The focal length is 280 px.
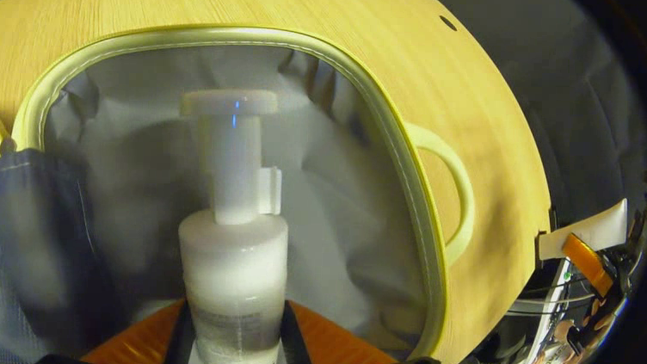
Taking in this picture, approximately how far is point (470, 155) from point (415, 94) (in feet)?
0.451

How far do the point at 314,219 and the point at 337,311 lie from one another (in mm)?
87

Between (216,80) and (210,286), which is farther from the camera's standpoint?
(216,80)

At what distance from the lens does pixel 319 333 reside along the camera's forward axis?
0.349 feet

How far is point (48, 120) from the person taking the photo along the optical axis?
0.326 feet

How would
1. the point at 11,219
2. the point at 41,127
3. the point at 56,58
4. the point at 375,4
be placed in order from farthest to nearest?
1. the point at 375,4
2. the point at 56,58
3. the point at 41,127
4. the point at 11,219

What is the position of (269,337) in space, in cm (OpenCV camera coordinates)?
(-2.0, 8.3, 10.9)

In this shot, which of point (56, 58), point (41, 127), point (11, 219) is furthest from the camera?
point (56, 58)

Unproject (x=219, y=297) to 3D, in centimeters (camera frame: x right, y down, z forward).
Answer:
(-3.7, 5.0, 9.0)

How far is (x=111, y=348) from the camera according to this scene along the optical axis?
0.062 m

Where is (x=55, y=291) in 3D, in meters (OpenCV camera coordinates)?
(-0.119, 0.059, 0.072)

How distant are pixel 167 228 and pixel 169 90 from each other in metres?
0.107

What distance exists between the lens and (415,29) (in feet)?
1.353

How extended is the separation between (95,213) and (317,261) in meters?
0.163

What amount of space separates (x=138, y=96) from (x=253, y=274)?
151 millimetres

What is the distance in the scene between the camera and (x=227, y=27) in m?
0.147

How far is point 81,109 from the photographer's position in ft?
0.397

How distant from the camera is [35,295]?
6.1cm

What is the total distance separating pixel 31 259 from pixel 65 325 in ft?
0.135

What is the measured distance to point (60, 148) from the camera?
0.113 meters

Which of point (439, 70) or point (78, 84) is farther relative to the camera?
point (439, 70)

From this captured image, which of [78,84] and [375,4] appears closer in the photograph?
[78,84]

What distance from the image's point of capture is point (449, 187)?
0.335 m
